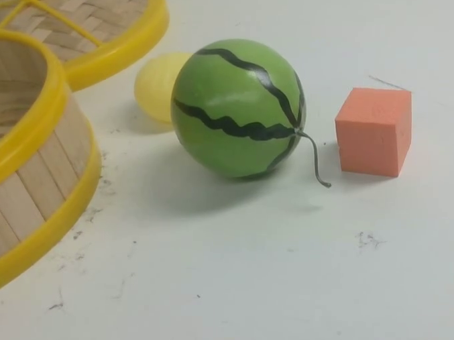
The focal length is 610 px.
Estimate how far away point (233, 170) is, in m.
0.346
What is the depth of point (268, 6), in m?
0.550
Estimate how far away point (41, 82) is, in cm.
40.2
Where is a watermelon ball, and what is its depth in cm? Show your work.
Location: (239, 102)
Opposite edges: (231, 39), (244, 177)
Size in the image = √((244 - 231)² + (177 - 39)²) = 139 px
True size ≈ 7.5 cm
Depth = focal length × true size / size in the image = 610 × 7.5 / 139 = 32.9 cm
